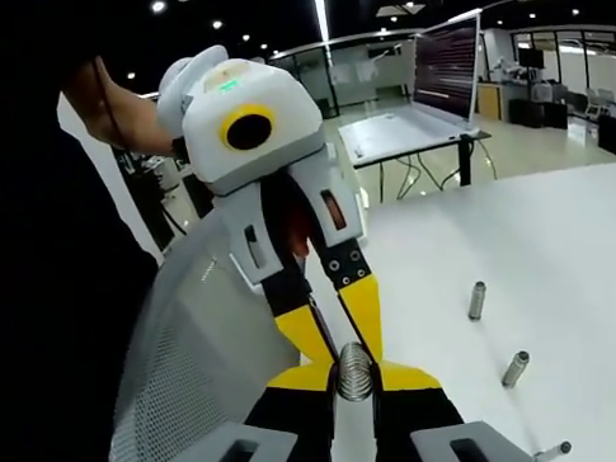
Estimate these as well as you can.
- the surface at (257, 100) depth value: 11 cm
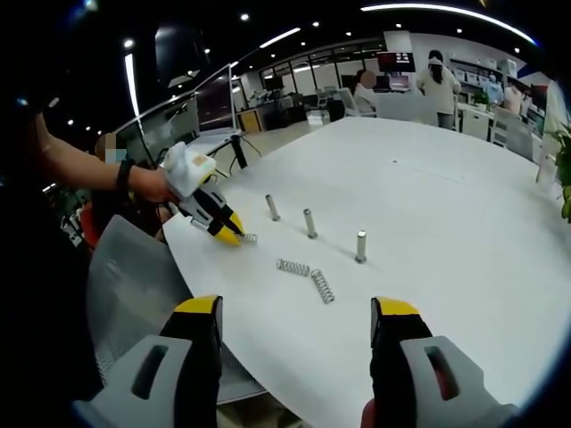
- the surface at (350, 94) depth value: 183 cm
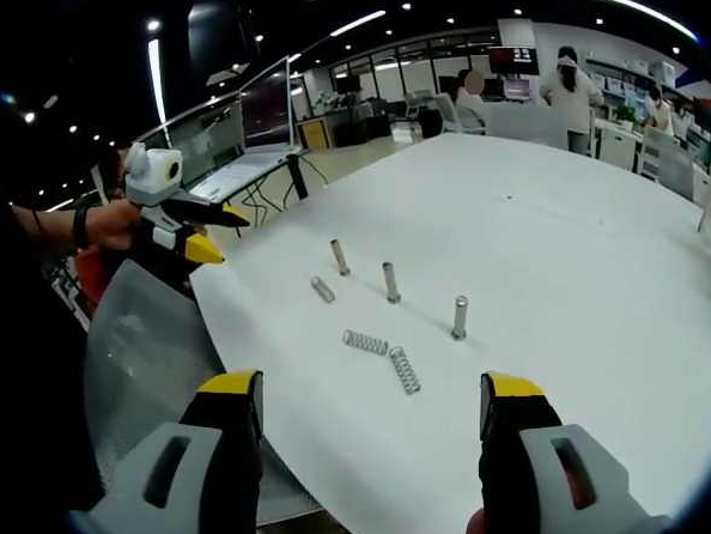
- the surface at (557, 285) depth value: 26 cm
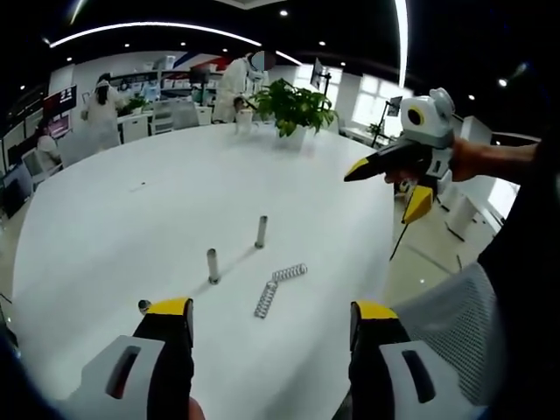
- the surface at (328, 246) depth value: 33 cm
